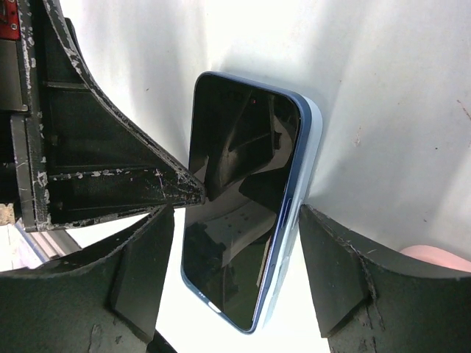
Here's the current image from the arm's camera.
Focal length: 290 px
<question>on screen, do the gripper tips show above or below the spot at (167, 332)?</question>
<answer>Above.</answer>
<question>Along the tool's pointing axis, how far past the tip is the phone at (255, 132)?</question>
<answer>3 cm.</answer>
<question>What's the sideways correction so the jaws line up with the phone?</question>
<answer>1 cm right.</answer>
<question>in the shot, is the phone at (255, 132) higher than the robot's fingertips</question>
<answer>Yes.</answer>
